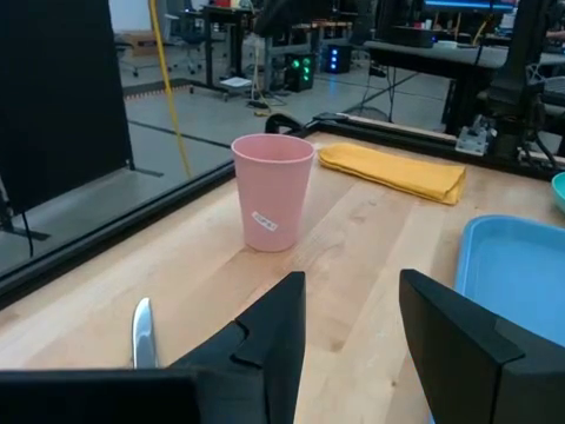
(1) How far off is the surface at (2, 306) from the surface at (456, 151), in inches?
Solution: Around 28.1 inches
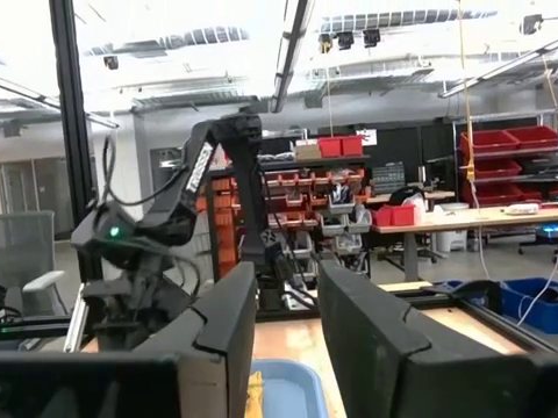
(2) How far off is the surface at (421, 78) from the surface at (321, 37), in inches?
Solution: Around 67.2 inches
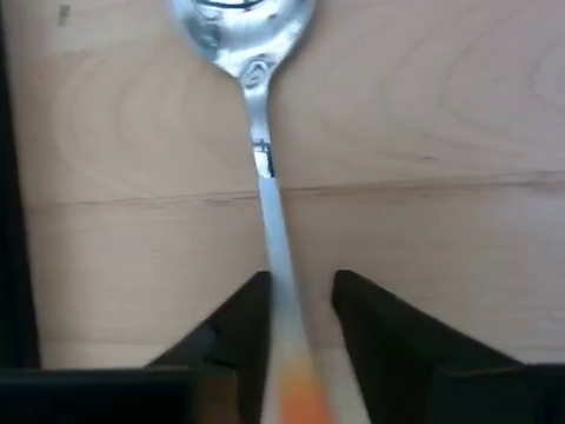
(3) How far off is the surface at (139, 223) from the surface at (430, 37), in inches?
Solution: Around 3.5 inches
